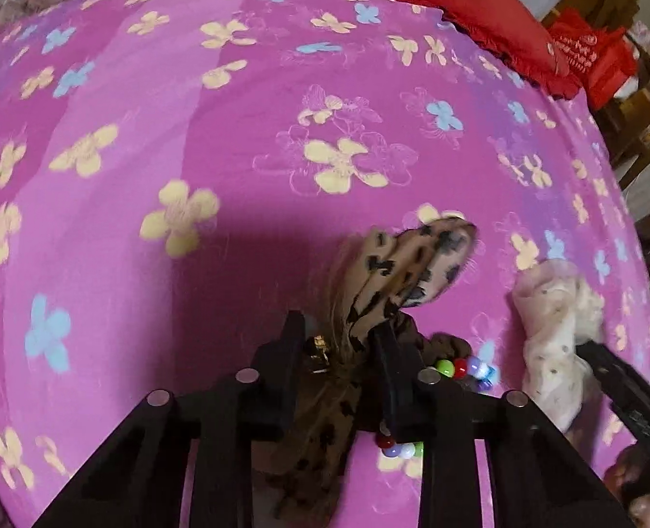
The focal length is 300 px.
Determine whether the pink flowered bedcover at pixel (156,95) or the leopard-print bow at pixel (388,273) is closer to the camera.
The leopard-print bow, by the look of it.
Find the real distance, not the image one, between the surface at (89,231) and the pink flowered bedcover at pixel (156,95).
Best guess: 99 mm.
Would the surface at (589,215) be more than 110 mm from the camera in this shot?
yes
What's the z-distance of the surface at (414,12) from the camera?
Maybe 269 mm.
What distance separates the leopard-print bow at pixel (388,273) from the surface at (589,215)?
349 mm or so.
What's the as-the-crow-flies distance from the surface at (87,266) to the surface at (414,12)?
I'd say 432 mm.
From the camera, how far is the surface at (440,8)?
Approximately 308 mm.
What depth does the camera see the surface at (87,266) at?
I'd say 114 mm.
